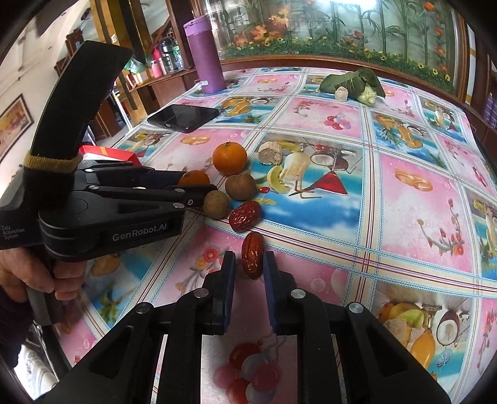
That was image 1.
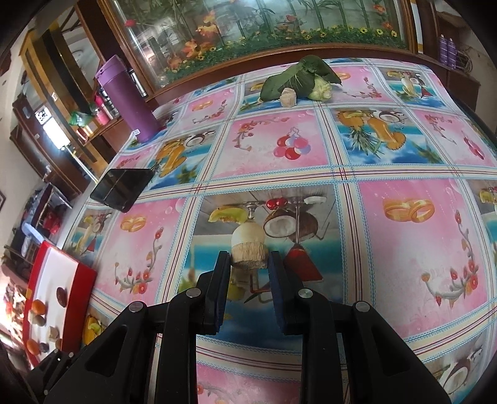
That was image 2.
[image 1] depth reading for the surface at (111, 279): 137 mm
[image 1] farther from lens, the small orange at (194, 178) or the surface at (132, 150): the surface at (132, 150)
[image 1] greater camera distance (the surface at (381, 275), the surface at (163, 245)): the surface at (163, 245)
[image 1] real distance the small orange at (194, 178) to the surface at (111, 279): 125 mm
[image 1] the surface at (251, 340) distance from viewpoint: 97 mm
